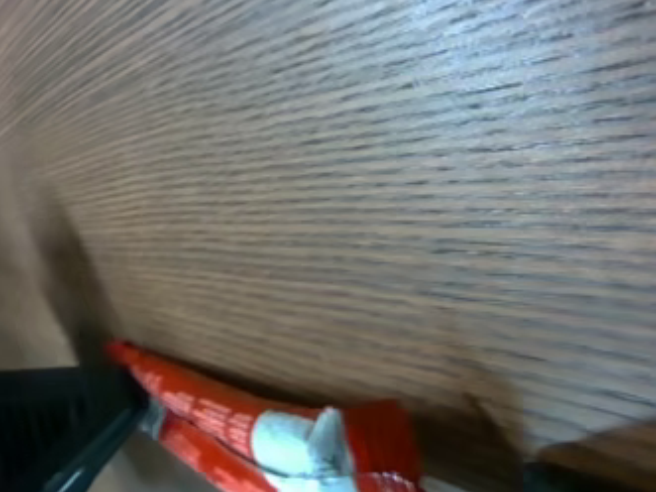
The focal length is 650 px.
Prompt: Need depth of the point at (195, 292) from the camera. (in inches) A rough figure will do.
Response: 6 inches

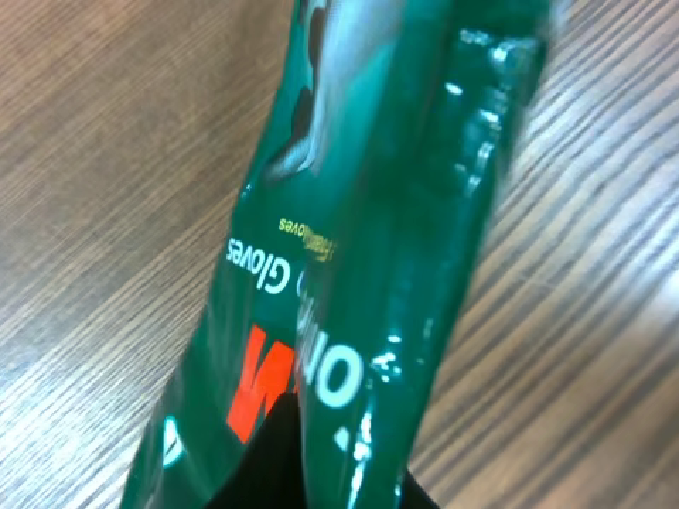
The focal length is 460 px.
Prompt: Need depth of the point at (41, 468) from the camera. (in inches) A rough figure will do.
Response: 6 inches

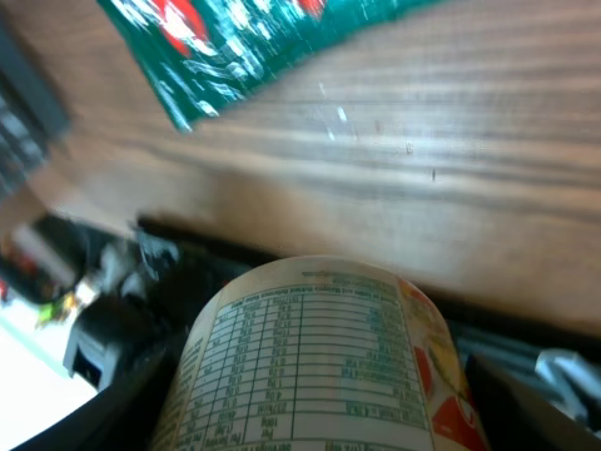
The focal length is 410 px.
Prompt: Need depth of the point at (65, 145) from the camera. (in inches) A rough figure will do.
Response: 21 inches

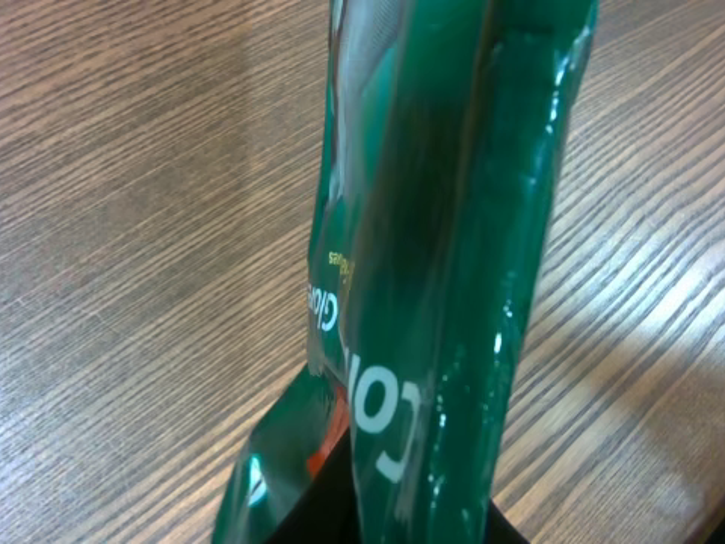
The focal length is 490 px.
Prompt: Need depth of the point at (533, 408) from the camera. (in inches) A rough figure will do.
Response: 9 inches

